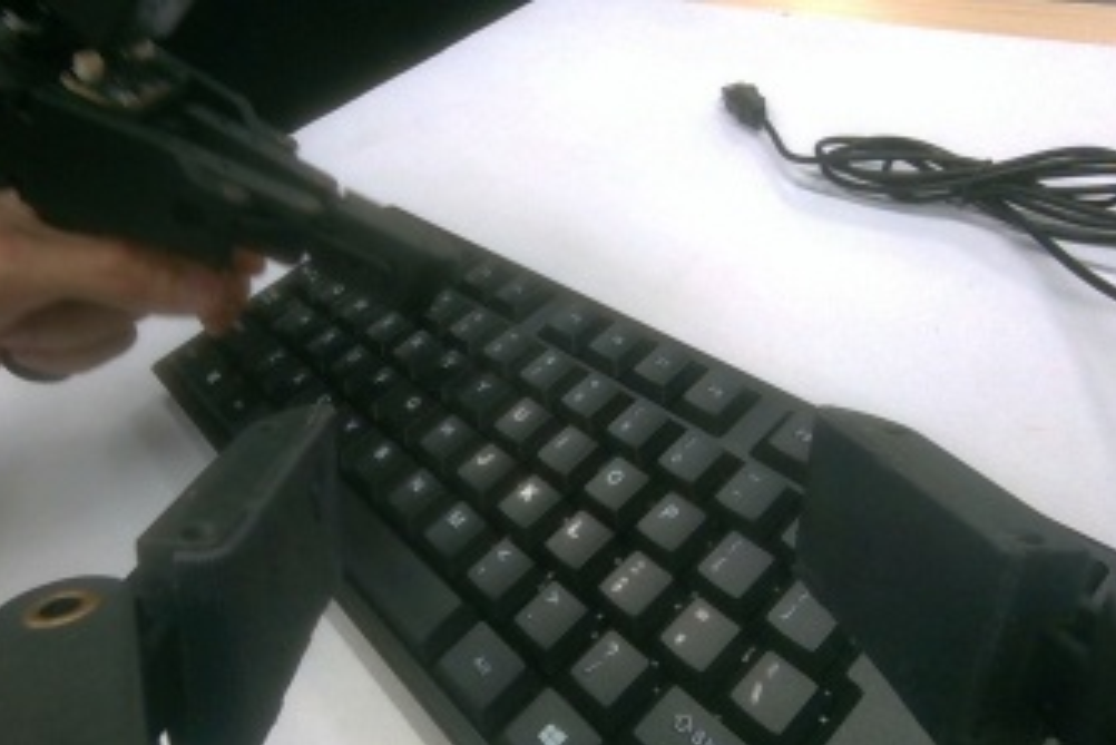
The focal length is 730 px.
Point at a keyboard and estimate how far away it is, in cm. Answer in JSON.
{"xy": [586, 609], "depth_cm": 17.1}
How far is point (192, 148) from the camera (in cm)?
19.7
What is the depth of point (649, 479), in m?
0.192
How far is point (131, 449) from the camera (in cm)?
28.4
